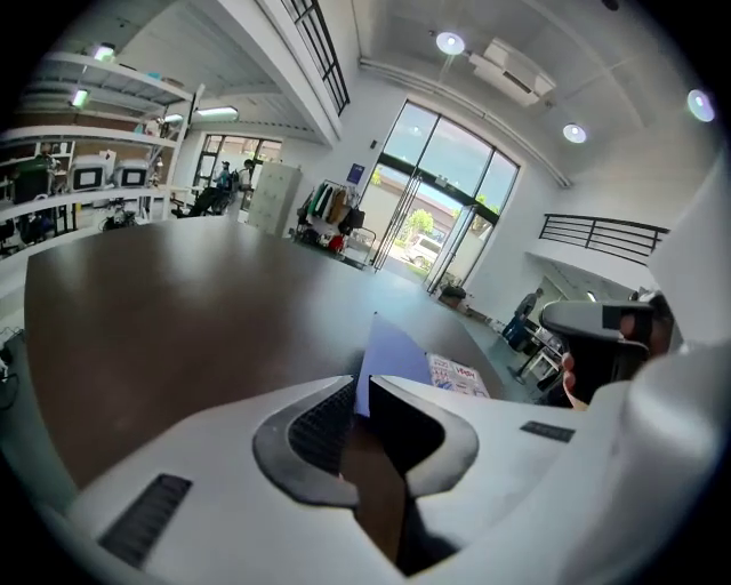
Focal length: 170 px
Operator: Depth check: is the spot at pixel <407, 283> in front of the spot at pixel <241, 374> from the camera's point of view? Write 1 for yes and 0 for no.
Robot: 0
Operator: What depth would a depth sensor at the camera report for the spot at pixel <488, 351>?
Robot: Approx. 2.68 m
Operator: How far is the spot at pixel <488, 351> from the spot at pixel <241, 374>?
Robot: Approx. 3.61 m
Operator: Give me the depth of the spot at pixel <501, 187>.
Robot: Approx. 3.54 m
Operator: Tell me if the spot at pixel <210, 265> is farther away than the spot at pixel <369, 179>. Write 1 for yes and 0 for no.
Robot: 0
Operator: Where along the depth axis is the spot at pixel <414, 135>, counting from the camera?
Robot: Approx. 3.30 m
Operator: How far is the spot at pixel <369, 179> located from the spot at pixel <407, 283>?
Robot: Approx. 2.71 m
